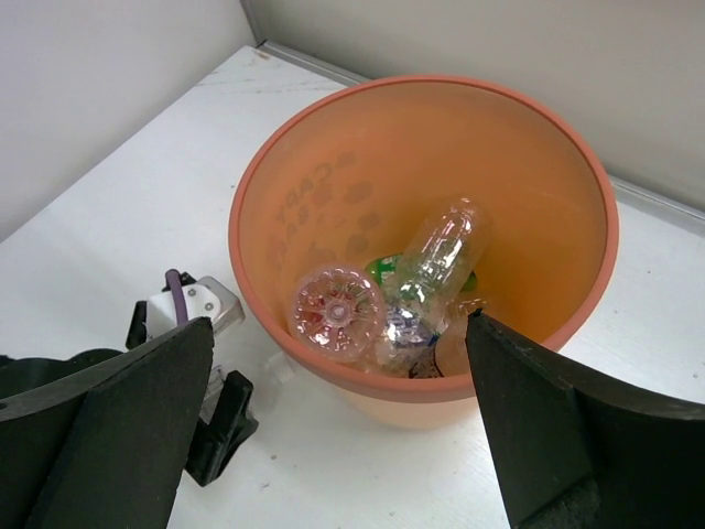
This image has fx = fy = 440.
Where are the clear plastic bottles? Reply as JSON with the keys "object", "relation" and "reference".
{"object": "clear plastic bottles", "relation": "in", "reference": "round bin"}
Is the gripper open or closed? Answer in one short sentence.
The gripper is open.
Need depth of the bin at (331, 164) from the camera.
About 37.0 centimetres.
What's the camera's distance to the point at (584, 417)?
Around 7.2 centimetres.
Which sits further from the lens, the point at (133, 384) or the point at (99, 297)?
Probably the point at (99, 297).
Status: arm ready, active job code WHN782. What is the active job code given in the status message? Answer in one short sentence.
The active job code is WHN782.
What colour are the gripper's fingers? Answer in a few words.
Black or dark grey
The point at (17, 132) closer than 24 centimetres to the lens? (yes/no)
No
